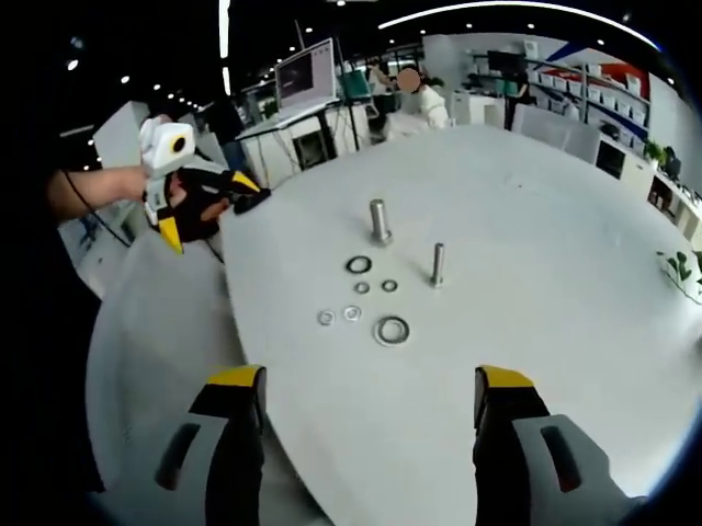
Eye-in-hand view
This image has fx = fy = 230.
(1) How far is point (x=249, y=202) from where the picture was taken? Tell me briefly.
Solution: Estimated at 50.5 cm.
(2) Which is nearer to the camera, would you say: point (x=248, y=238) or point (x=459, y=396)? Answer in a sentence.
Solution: That's point (x=459, y=396).
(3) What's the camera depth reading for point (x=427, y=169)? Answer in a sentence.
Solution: The camera is 49.8 cm from point (x=427, y=169).
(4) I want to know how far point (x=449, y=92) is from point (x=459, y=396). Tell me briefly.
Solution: Roughly 364.0 cm.
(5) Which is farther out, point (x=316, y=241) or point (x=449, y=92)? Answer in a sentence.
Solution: It's point (x=449, y=92).
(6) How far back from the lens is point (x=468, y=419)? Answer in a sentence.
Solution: The camera is 15.2 cm from point (x=468, y=419).
